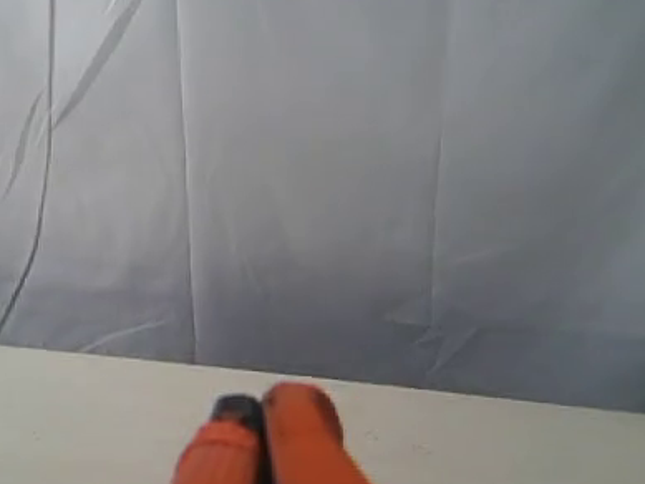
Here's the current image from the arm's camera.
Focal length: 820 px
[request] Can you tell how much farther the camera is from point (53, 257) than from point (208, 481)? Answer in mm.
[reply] 765 mm
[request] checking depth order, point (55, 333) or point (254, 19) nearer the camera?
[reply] point (254, 19)
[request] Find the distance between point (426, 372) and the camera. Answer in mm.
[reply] 825 mm
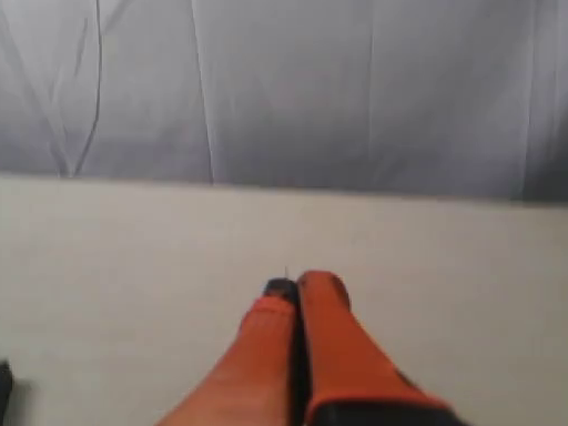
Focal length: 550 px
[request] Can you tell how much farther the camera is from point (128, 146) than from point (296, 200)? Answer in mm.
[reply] 160 mm
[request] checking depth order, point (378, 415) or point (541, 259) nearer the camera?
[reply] point (378, 415)
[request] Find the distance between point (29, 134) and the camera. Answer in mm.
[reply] 880 mm
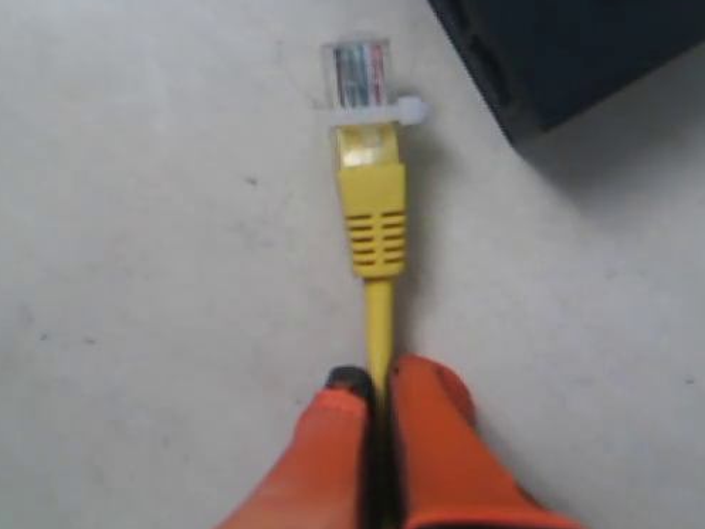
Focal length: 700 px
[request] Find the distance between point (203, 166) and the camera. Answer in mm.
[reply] 128 mm
